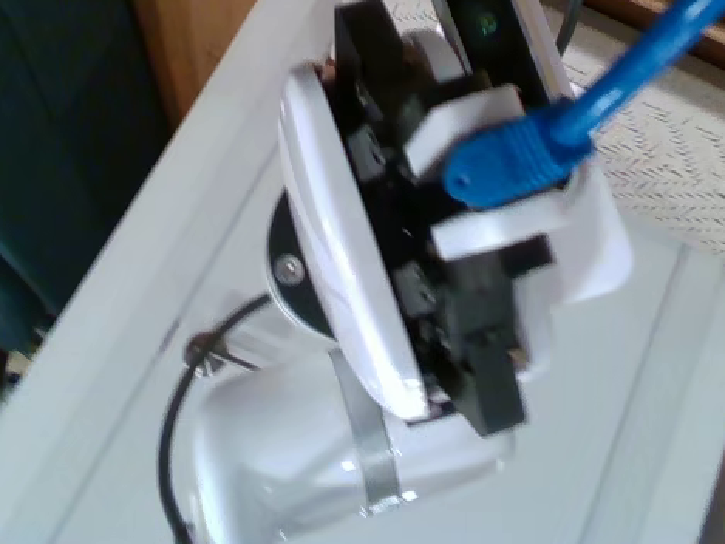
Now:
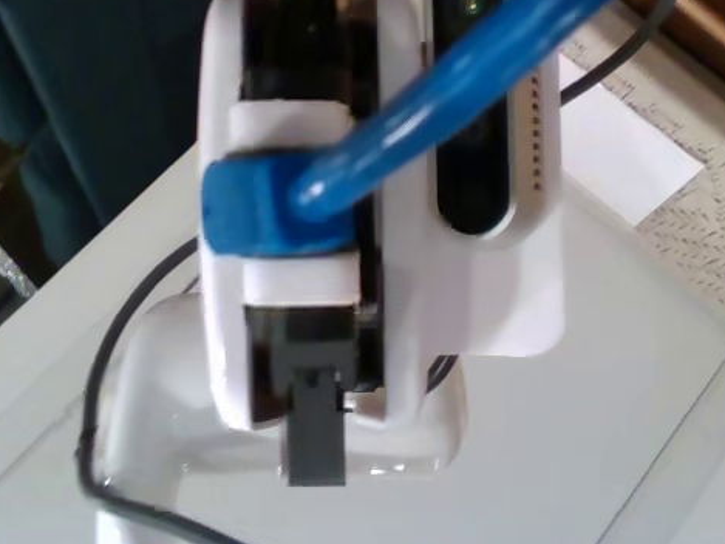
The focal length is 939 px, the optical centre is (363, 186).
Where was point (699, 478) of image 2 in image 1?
[681, 384]
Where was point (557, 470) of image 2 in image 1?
[554, 414]
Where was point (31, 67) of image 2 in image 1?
out of view
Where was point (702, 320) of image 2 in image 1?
[645, 240]
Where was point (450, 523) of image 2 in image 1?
[471, 491]
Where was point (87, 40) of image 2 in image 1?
out of view
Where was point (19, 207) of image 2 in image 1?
out of view
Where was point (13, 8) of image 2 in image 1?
out of view
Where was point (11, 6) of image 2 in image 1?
out of view
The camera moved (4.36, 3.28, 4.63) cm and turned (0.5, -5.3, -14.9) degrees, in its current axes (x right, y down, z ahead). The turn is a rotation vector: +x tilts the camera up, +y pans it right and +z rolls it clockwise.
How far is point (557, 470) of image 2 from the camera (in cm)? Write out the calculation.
Same point in image 1: (554, 414)
Lens distortion: small
Corrected for the turn = (554, 414) rotated by (-0.5, 5.3, 14.9) degrees = (578, 481)
Disparity in x = 578 - 557 = 21 px
Pixels from centre = 578 - 363 = 215 px
Depth = (focal length * move right - pixels from centre * move ahead) / disparity = (939 * 4.36 - 215 * 4.63) / 21 = (4094.04 - 995.45) / 21 = 3098.59 / 21 = 147.6 cm
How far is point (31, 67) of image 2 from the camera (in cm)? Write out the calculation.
Same point in image 1: out of view, so can't triangulate
Depth by eye ≈ 206.6 cm
